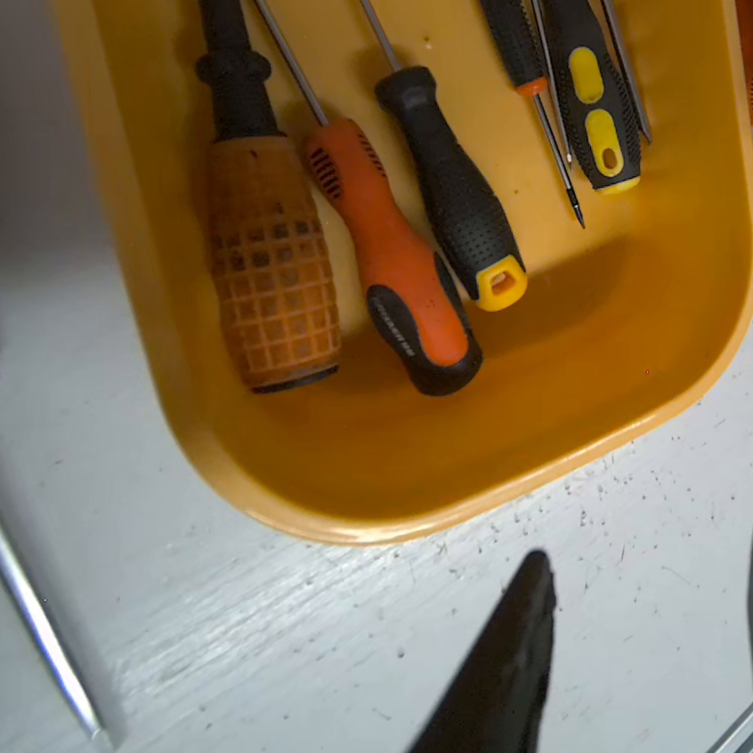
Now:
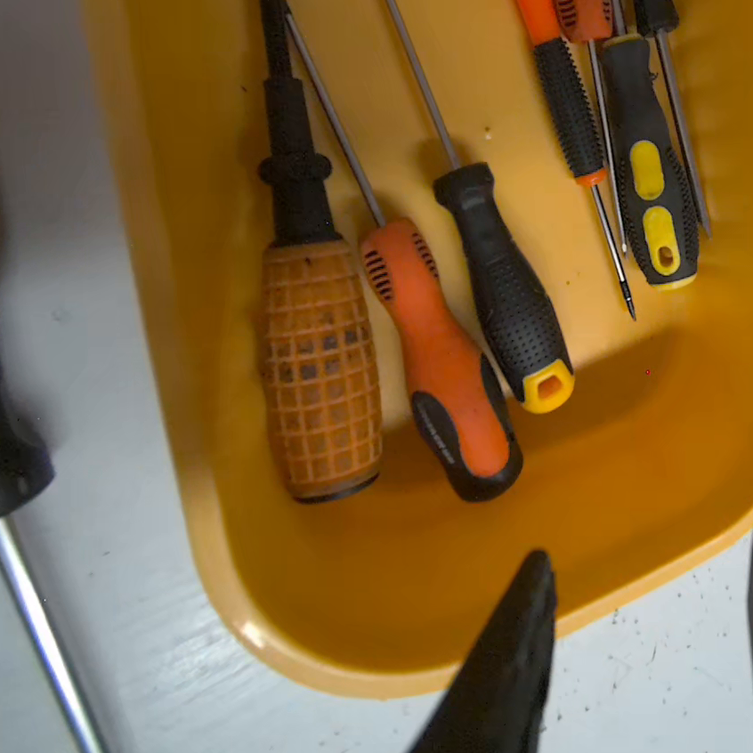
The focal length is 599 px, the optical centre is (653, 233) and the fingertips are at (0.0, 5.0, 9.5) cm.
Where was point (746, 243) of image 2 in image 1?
[685, 146]
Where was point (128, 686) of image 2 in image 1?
[95, 597]
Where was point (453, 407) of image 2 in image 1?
[410, 299]
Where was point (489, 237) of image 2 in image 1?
[434, 137]
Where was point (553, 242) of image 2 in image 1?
[498, 152]
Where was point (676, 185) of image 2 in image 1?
[615, 91]
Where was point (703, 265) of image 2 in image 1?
[646, 171]
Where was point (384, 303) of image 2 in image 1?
[333, 201]
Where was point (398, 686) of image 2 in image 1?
[376, 534]
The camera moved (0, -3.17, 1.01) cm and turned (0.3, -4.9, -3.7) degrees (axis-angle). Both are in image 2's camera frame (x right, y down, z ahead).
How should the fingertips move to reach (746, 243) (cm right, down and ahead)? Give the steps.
In image 1: (685, 146)
Lens distortion: small
Corrected for the turn = (685, 146) rotated by (-0.3, 4.9, 3.7) degrees = (742, 152)
Parallax in y = 152 - 243 = -91 px
Pixels from centre = 152 - 233 = -81 px
Depth = (focal length * move down - pixels from centre * move ahead) / parallax = (599 * (-3.17) - (-81) * 1.01) / (-91) = (-1898.83 - (-81.81)) / (-91) = -1817.02 / (-91) = 20.0 cm
Right of the camera = (x - centre x) * depth / focal length = (746 - 653) * 20.0 / 599 = 3.1 cm
Down from the camera = (y - centre y) * depth / focal length = (243 - 233) * 20.0 / 599 = 0.3 cm
Offset = (right, down, depth) - fingertips = (3.1, 0.3, 20.0) - (0.0, 5.0, 9.5) = (3.1, -4.7, 10.5) cm
Would closing now pinch that exact spot? no
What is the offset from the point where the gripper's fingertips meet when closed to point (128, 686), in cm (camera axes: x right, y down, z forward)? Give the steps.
In image 1: (95, 597)
Lens distortion: small
Corrected for the turn = (95, 597) rotated by (-0.3, 4.9, 3.7) degrees = (162, 542)
Parallax in y = 542 - 686 = -144 px
Pixels from centre = 542 - 233 = 309 px
Depth = (focal length * move down - pixels from centre * move ahead) / parallax = (599 * (-3.17) - 309 * 1.01) / (-144) = (-1898.83 - 312.09) / (-144) = -2210.92 / (-144) = 15.4 cm
Right of the camera: about -13.6 cm
Down from the camera: about 11.0 cm
Offset = (right, down, depth) - fingertips = (-13.6, 11.0, 15.4) - (0.0, 5.0, 9.5) = (-13.6, 6.0, 5.9) cm
Would closing now pinch that exact spot? no
